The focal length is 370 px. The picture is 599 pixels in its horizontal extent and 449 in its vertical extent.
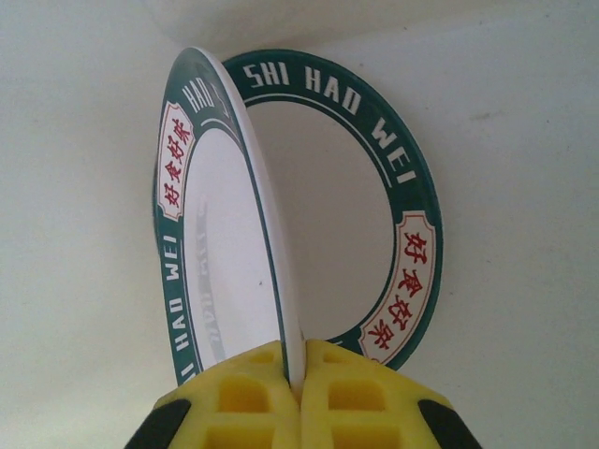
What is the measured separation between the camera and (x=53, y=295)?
0.644 feet

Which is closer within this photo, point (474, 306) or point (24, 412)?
point (474, 306)

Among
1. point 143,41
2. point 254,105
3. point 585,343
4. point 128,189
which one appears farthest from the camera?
point 128,189

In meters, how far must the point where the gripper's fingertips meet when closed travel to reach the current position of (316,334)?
0.091

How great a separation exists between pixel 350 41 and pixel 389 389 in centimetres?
14.6

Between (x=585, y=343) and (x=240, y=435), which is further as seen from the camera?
(x=585, y=343)

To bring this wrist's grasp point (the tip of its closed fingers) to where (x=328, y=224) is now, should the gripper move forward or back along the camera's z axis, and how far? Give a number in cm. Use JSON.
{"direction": "forward", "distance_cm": 7.4}

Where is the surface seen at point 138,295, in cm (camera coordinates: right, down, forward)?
(-10.5, 4.7, 23.2)

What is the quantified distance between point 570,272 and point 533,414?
6.3 centimetres

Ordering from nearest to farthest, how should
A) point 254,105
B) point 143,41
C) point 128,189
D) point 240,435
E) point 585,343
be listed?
point 240,435 → point 585,343 → point 254,105 → point 143,41 → point 128,189

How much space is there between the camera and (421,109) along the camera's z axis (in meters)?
0.152

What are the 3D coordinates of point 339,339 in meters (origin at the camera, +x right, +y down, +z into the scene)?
(0.017, 0.056, 0.175)

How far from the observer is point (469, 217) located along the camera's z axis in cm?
14.9

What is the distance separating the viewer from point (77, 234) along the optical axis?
0.205 m

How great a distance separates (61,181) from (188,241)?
0.083 m

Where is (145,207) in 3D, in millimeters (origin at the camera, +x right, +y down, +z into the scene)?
(-100, -9, 231)

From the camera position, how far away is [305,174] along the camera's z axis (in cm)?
17.0

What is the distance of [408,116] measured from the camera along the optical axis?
0.155 meters

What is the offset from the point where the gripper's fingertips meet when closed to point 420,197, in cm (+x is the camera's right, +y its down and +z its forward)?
(4.6, -4.5, 5.2)

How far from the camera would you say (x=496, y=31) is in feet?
0.433

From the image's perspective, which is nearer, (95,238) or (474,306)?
(474,306)

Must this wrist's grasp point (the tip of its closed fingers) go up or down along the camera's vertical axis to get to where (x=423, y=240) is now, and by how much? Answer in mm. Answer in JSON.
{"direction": "up", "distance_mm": 27}

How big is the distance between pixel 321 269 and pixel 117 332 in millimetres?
139

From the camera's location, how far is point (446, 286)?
159mm

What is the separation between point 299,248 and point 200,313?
0.058 metres

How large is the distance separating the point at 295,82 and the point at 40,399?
206 millimetres

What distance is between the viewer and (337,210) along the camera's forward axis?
164mm
